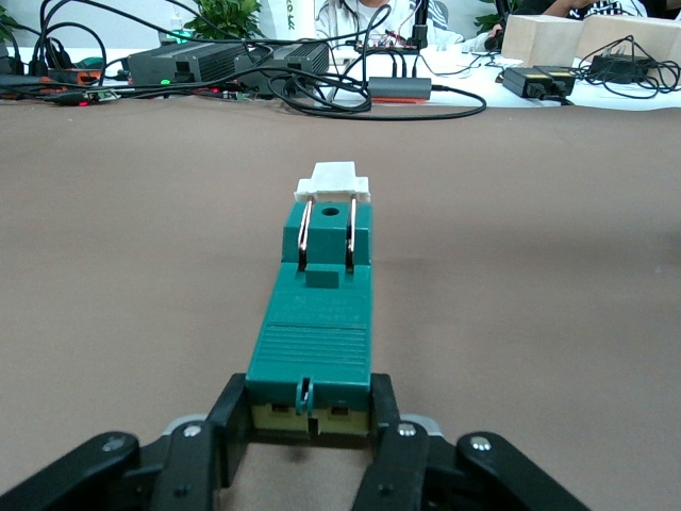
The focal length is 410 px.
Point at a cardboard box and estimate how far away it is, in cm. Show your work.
Pixel: (540, 39)
Edge pixels: (504, 35), (576, 47)
Apparent span = √((576 − 504)² + (47 − 35)²) = 73 px
Real span ≈ 16.3 cm
Depth = focal length × real span / apparent span = 410 × 16.3 / 73 = 91.5 cm
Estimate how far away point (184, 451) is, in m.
0.104
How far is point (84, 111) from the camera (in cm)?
56.3
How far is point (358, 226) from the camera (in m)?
0.191
